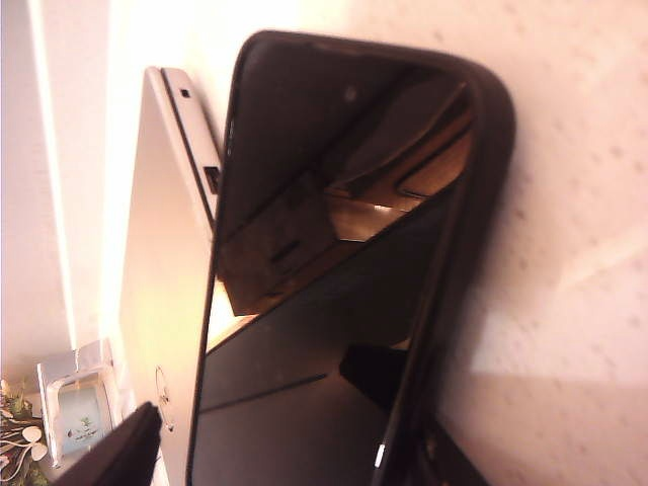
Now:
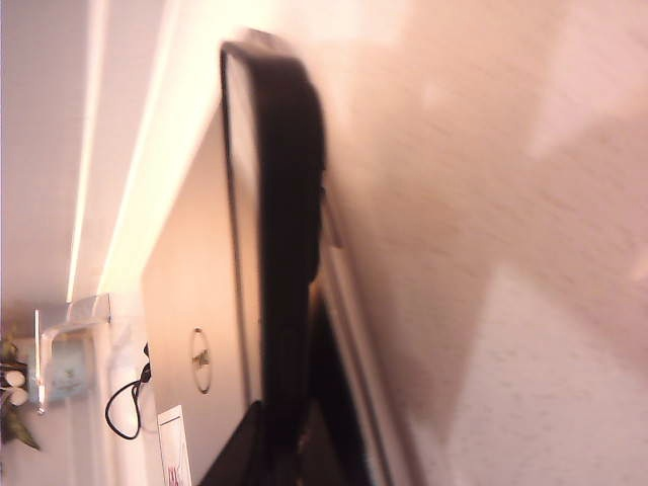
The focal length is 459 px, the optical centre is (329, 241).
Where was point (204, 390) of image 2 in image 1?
[170, 428]
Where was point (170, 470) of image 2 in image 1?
out of view
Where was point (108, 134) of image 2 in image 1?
[74, 182]
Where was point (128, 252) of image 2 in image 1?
[115, 295]
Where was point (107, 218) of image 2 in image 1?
[93, 263]
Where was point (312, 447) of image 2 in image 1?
on the gripper
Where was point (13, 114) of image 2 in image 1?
out of view
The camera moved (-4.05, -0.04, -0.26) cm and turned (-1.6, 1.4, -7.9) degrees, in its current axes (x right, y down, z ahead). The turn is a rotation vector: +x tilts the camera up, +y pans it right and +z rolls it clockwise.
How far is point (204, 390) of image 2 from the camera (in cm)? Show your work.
Match in image 1: (170, 428)
Lens distortion: small
With the camera's turn undone = (170, 428) rotated by (1.6, -1.4, 7.9) degrees = (136, 391)
Disparity in x = 136 - 204 = -68 px
Pixels from centre = 136 - 329 = -193 px
Depth = (focal length × move right - pixels from centre × move ahead) / disparity = (459 × (-4.05) - (-193) × (-0.26)) / (-68) = (-1858.95 - 50.18) / (-68) = -1909.13 / (-68) = 28.1 cm
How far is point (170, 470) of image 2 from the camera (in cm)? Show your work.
Match in image 1: out of view, so can't triangulate
Estimated depth ≈ 37.1 cm
